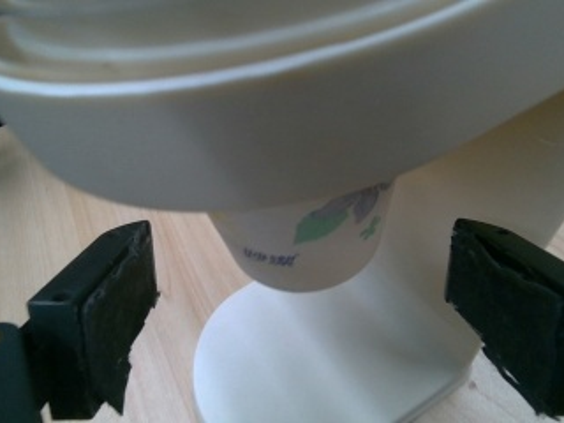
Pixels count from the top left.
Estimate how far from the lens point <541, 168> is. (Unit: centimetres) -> 9.4 cm
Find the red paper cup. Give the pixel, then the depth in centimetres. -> There isn't a red paper cup in this view.
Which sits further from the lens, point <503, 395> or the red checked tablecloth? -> I can't tell, because I don't see any red checked tablecloth.
